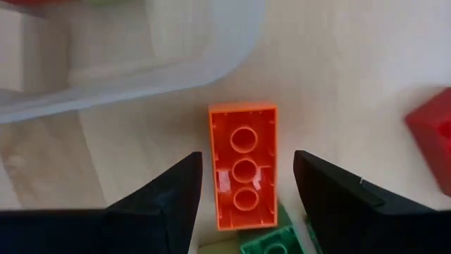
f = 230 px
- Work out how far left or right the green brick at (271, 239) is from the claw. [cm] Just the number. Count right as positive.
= 1.6
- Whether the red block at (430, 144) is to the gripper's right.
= Yep
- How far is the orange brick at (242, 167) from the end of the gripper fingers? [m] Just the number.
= 0.006
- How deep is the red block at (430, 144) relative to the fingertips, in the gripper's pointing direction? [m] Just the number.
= 0.022
